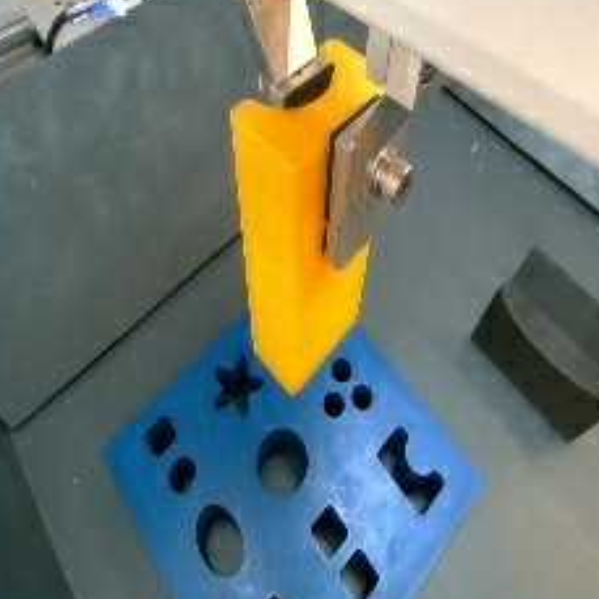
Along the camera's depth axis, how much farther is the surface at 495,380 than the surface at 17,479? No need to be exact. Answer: 6 cm.
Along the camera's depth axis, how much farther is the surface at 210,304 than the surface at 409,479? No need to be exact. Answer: 10 cm.
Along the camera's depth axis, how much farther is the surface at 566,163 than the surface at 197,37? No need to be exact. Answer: 7 cm.
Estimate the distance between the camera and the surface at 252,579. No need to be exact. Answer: 30 cm.
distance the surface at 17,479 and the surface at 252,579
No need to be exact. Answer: 23 cm.
